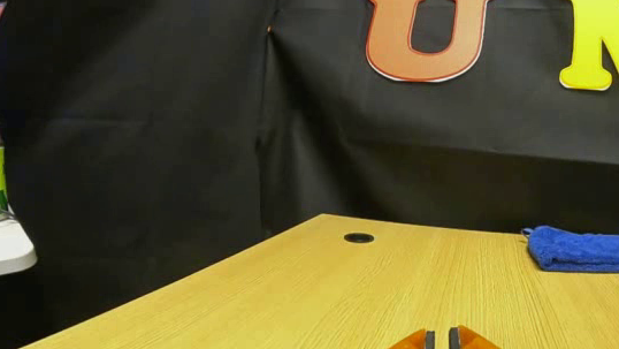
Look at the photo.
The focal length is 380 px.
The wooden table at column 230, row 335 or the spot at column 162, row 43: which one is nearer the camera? the wooden table at column 230, row 335
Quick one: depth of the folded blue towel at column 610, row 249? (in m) around 0.41 metres
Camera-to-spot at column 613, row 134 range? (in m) around 0.51 metres
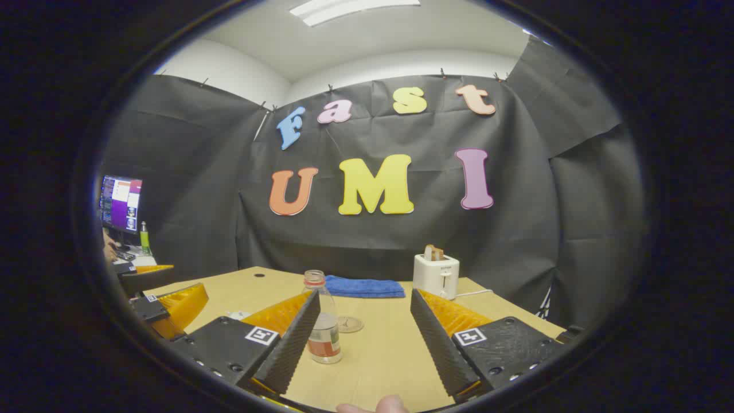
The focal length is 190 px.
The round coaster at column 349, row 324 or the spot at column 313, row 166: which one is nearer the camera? the round coaster at column 349, row 324
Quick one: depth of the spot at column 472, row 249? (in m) around 0.68 metres
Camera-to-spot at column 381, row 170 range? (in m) around 0.84 metres
